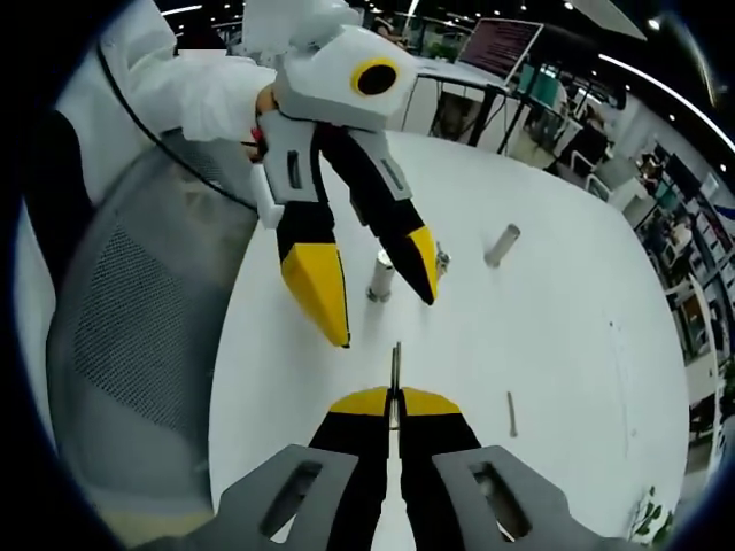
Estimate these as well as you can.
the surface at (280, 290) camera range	24.7 cm
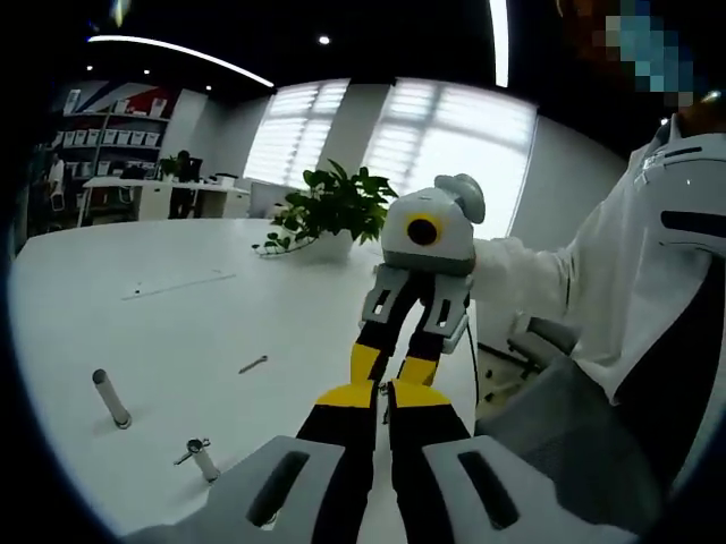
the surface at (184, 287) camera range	36.8 cm
